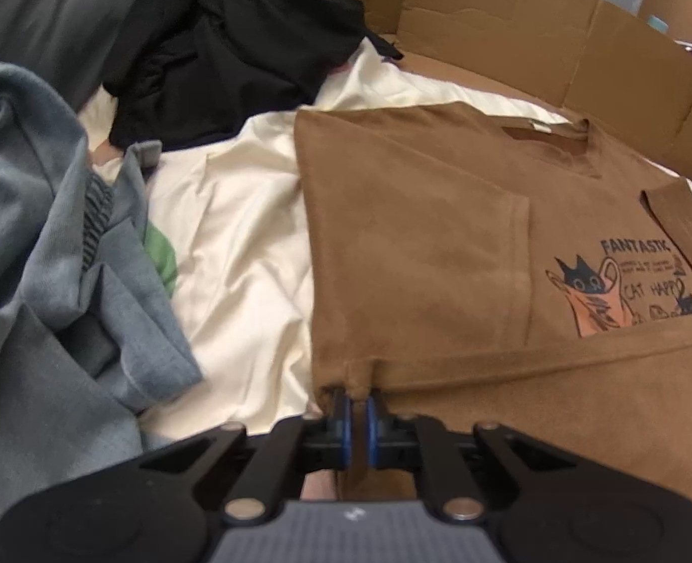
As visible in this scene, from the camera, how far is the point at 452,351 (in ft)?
0.65

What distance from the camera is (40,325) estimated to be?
12.8 cm

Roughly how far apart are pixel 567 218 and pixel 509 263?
0.10m

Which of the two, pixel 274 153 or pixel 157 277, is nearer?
pixel 157 277

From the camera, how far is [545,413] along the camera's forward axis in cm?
17.3

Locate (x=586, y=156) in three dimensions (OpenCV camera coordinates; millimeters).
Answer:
(274, -150, 346)

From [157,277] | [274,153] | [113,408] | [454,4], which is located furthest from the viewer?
[454,4]

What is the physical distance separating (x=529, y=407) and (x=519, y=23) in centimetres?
56.7

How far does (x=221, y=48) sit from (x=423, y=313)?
293 mm

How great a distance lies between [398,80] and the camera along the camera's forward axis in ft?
1.26

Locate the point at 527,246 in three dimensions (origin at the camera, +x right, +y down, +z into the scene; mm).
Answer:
(135, -28, 254)

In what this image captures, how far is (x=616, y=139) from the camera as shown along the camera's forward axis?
471 millimetres

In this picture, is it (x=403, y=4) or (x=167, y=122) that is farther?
(x=403, y=4)

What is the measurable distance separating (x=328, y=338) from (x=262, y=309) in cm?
4.0

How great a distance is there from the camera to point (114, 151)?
287 mm

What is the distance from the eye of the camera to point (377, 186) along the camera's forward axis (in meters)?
0.26

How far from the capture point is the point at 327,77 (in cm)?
32.8

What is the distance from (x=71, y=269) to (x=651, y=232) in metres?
0.48

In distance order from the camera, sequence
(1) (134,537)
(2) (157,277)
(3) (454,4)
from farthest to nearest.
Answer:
(3) (454,4) → (2) (157,277) → (1) (134,537)

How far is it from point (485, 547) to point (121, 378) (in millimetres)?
177

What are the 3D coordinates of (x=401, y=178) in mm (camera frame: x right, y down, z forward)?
(41, -78, 271)

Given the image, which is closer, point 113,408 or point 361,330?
point 113,408

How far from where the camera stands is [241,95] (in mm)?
272
